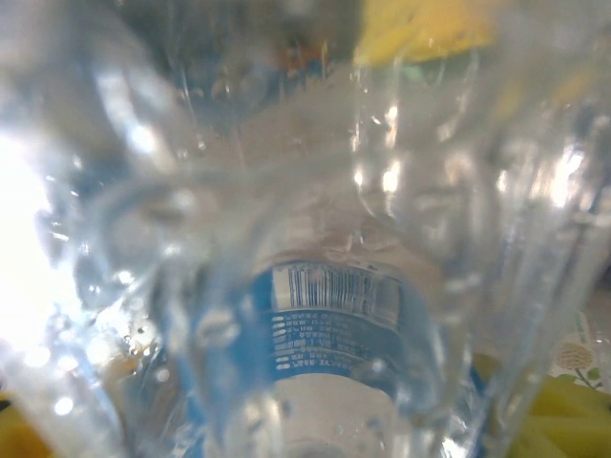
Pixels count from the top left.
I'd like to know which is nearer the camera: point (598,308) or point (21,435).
point (21,435)
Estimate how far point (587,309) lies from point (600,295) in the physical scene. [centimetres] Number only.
6.2
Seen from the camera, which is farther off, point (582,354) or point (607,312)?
point (607,312)
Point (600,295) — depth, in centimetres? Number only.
33.9
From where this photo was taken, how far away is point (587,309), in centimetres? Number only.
29.5
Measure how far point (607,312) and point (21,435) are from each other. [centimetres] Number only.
41.7
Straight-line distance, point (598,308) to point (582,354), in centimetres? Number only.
9.2
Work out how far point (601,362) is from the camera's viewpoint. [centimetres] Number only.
26.2
